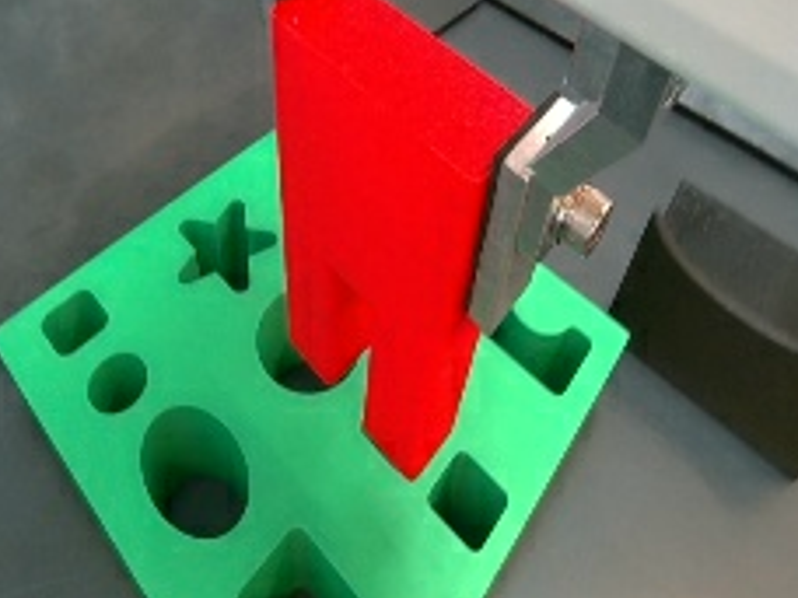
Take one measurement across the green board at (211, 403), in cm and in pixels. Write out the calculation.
Actual size ≈ 24.4 cm
Opposite edges: (32, 302), (498, 566)
Size in the image = √((498 − 32)² + (566 − 302)²) = 536 px
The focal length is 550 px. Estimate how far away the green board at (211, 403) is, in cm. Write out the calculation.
Depth = focal length × actual size / size in the image = 550 × 24.4 / 536 = 25.0 cm
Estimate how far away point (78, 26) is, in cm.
34.6
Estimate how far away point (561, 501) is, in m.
0.292
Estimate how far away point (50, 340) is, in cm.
28.1
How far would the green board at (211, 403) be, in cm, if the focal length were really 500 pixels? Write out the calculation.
Depth = focal length × actual size / size in the image = 500 × 24.4 / 536 = 22.8 cm
